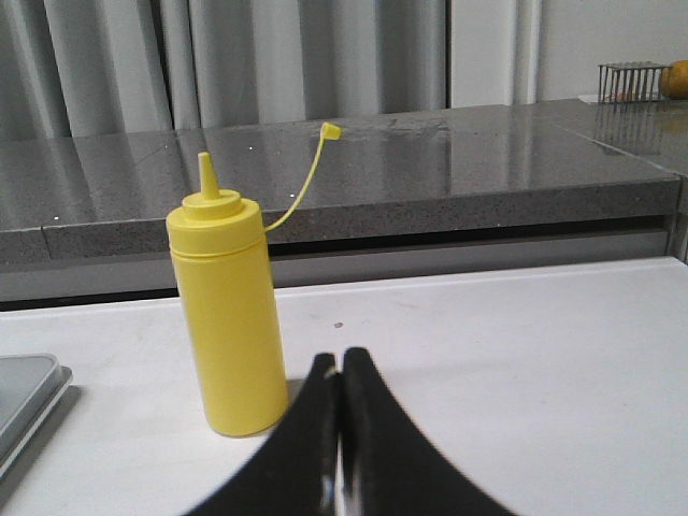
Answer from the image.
| estimated 3D distance, pixel (442, 119) to pixel (514, 204) | 48.8 cm |
| 3D dist pixel (631, 335) to pixel (476, 62) | 80.5 cm |
| pixel (631, 335) vs pixel (307, 134) nearer | pixel (631, 335) |
| viewer distance to pixel (476, 62) | 113.1 cm |
| distance between pixel (245, 62) and pixel (667, 282) | 94.1 cm |
